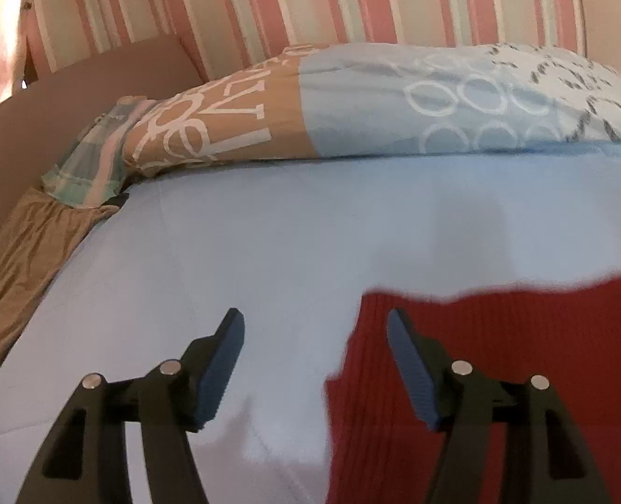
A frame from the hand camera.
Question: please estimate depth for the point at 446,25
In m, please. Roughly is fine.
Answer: about 0.92 m

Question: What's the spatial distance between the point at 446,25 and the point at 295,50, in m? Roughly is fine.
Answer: about 0.74 m

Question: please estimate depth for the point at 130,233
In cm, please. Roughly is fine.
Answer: about 51 cm

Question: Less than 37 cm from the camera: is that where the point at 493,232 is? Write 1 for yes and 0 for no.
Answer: 1

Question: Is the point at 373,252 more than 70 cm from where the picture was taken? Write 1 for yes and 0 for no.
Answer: 0

